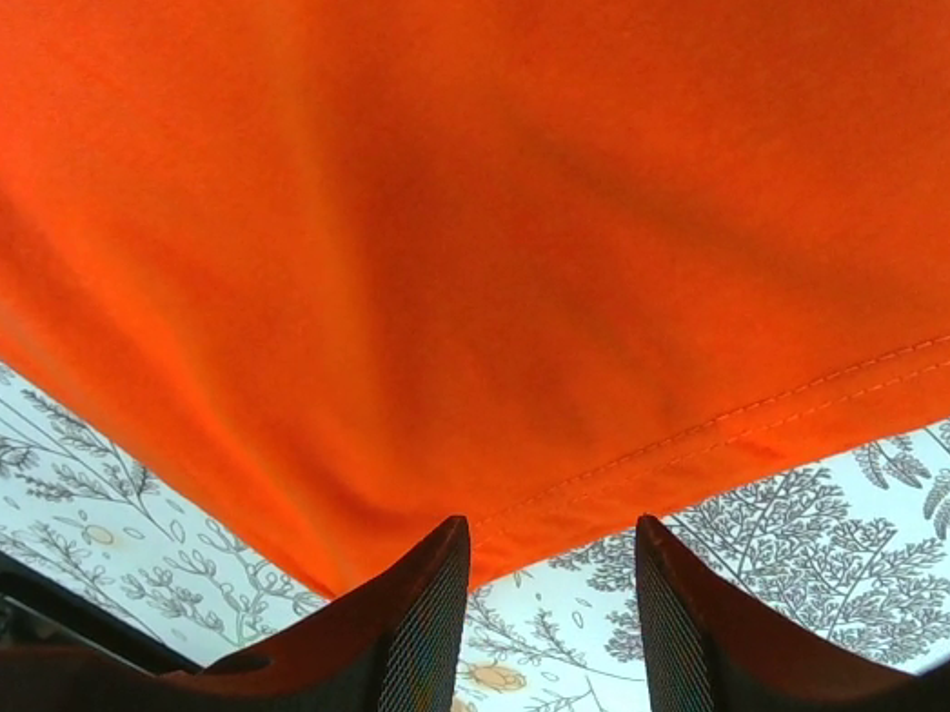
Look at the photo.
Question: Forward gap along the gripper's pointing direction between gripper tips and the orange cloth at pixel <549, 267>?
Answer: Approximately 3.9 cm.

